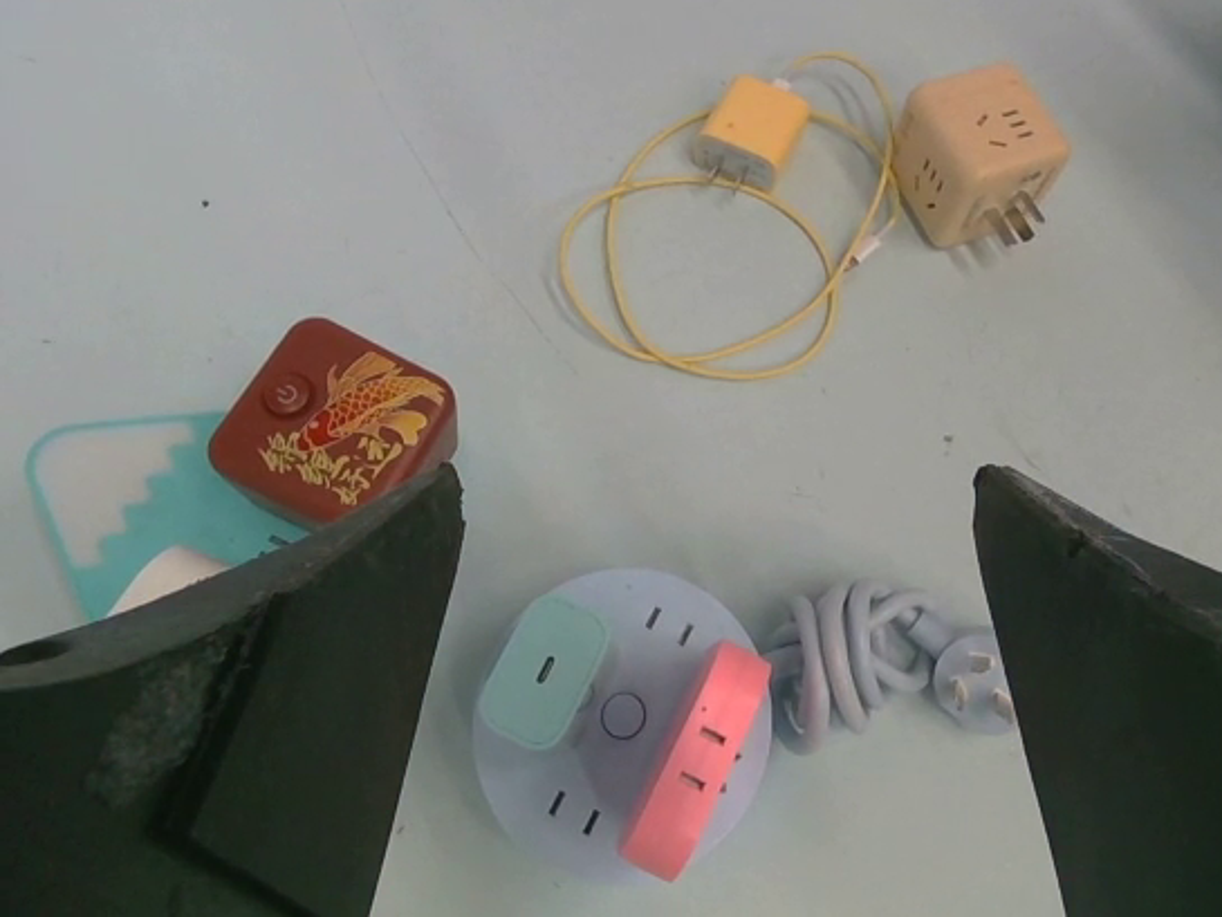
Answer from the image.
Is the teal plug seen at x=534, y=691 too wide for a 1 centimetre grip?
yes
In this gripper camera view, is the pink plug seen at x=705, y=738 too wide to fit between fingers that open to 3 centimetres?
no
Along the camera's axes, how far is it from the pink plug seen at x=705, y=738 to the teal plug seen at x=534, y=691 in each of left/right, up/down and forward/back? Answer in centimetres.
5.0 centimetres left, 0.7 centimetres up, 1.7 centimetres forward
